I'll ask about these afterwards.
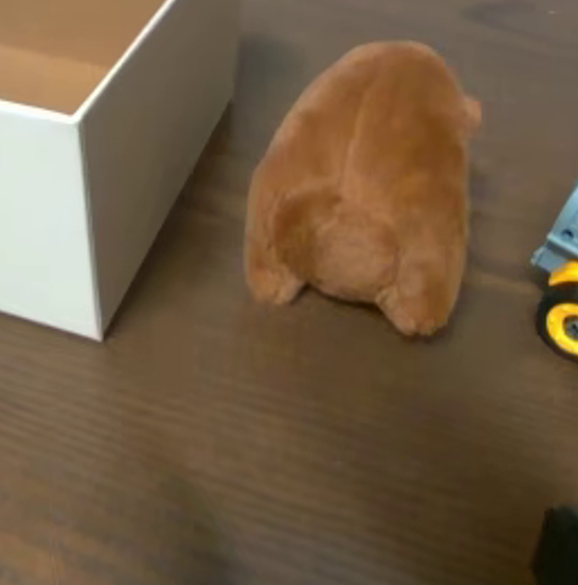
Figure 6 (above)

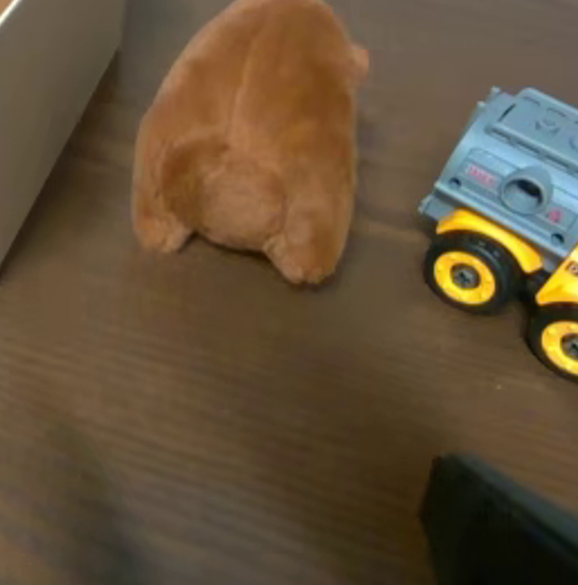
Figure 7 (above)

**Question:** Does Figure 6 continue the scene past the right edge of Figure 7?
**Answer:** No

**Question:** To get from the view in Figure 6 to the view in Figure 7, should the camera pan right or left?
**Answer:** Right

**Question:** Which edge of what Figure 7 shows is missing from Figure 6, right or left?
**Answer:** Right

